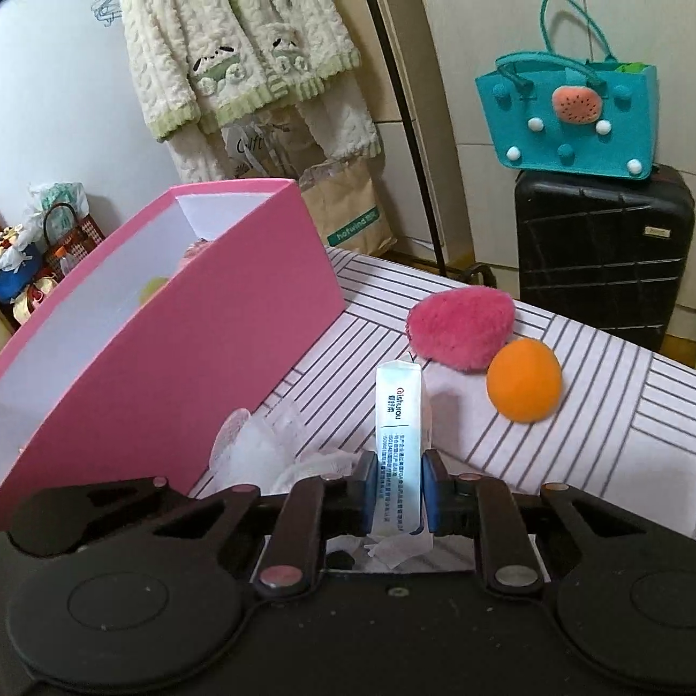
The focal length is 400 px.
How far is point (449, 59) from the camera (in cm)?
66.2
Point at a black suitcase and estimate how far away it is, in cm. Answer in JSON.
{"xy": [604, 247], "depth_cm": 62.4}
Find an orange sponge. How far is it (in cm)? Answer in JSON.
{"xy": [524, 375], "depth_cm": 17.5}
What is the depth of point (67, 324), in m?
0.27
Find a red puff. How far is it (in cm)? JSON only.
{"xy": [461, 327], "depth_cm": 20.6}
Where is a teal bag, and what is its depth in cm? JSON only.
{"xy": [557, 112], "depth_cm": 49.2}
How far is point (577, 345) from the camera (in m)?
0.22
